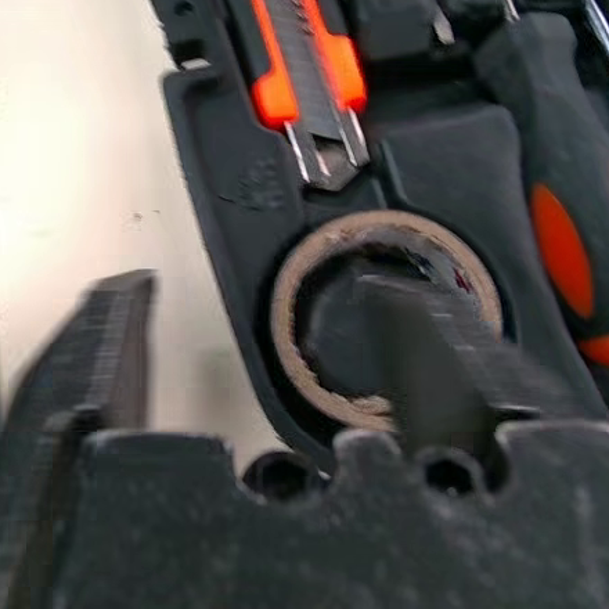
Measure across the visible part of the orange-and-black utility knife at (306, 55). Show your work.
Real size ~ 2.9 cm
Opposite edges: (250, 75), (350, 40)
Size in the image = sqrt((350 - 250)**2 + (75 - 40)**2) = 106 px
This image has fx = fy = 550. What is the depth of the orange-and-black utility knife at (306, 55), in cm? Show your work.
Distance from the camera = focal length * real size / size in the image = 550 * 2.9 / 106 = 15.0 cm
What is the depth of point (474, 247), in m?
0.130
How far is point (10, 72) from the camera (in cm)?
16.5
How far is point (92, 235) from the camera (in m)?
0.150
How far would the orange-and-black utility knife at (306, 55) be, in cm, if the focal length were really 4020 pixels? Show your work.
Distance from the camera = focal length * real size / size in the image = 4020 * 2.9 / 106 = 110.0 cm
